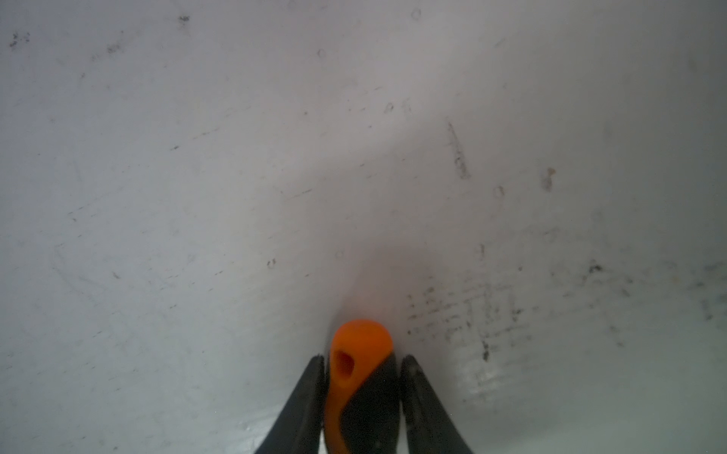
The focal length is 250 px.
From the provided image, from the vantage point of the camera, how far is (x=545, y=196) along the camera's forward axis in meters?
0.092

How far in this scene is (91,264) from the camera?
0.110 metres

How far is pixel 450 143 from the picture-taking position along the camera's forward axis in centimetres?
9.6

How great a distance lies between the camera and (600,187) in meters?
0.090

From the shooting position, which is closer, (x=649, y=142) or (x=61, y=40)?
(x=649, y=142)

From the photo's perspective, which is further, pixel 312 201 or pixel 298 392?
pixel 312 201

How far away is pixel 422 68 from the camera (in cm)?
9.8

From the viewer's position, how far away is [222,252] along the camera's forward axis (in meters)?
0.104

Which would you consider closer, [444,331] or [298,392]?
[298,392]

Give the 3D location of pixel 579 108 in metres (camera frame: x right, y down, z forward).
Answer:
(0.078, -0.039, 0.092)

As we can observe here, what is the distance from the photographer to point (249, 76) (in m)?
0.105

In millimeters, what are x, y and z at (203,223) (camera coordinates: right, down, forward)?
(-65, 0, 105)

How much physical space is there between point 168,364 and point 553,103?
177mm

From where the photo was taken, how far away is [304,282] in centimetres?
10.1

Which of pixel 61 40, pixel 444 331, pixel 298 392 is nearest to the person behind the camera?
pixel 298 392

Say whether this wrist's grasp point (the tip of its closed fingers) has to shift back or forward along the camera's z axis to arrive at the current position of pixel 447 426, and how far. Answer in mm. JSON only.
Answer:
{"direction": "back", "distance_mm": 31}

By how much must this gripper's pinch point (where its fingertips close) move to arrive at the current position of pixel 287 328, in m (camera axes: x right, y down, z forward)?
(-0.028, -0.011, 0.007)

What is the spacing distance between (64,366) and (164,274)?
6.0cm

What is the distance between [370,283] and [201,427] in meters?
0.089

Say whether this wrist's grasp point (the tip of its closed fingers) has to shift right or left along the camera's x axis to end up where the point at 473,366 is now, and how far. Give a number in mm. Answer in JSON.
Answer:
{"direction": "right", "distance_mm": 42}

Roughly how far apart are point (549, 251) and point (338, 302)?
0.079 metres

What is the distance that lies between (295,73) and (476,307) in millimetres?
111

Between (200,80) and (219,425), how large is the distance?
0.439ft

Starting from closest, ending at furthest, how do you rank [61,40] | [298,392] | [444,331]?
[298,392] < [444,331] < [61,40]

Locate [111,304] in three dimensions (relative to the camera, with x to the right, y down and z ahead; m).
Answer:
(-0.107, 0.033, 0.108)

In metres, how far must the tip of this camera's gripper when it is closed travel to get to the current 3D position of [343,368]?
0.010

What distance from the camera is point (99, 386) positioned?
108 millimetres
